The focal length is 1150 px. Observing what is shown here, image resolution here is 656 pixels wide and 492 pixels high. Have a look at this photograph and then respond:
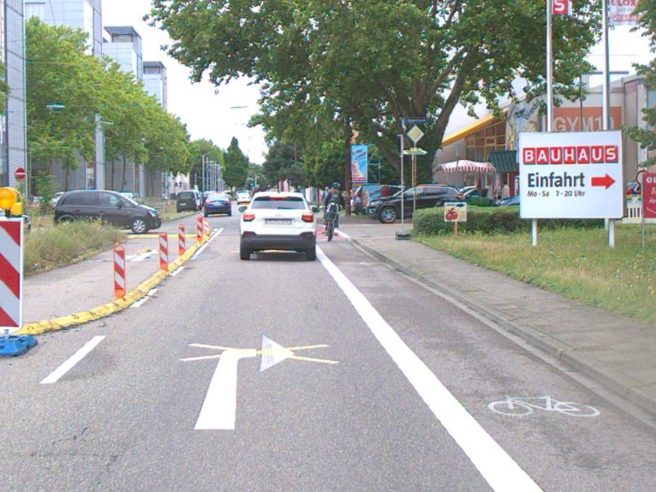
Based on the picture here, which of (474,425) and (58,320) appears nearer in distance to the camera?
(474,425)

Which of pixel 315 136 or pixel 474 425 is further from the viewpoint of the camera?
pixel 315 136

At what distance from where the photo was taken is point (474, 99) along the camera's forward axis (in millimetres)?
64542

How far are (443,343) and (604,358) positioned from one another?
211cm

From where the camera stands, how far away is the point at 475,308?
15532 mm

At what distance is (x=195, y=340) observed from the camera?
39.2ft

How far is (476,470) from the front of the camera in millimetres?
6487

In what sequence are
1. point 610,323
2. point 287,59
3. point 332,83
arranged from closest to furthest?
point 610,323
point 332,83
point 287,59

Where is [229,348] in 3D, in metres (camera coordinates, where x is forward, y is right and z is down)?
(11.42, -0.97, 0.96)

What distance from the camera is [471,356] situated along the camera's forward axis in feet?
36.5

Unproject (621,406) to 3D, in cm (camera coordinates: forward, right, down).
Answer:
(871, 219, 114)

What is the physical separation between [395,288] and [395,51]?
31.0 metres

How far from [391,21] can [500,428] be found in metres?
41.7

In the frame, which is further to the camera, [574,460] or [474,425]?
[474,425]

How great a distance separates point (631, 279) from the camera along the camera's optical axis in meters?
16.4

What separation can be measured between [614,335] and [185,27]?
149ft

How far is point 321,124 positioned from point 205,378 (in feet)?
163

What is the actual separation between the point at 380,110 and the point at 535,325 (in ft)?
149

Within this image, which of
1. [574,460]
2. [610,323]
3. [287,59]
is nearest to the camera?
[574,460]

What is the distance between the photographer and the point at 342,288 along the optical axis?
61.4ft

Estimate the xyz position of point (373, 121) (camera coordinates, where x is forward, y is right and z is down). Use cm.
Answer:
(5490, 219, -568)

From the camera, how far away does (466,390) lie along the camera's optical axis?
30.1 ft

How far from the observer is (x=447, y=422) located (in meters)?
7.91
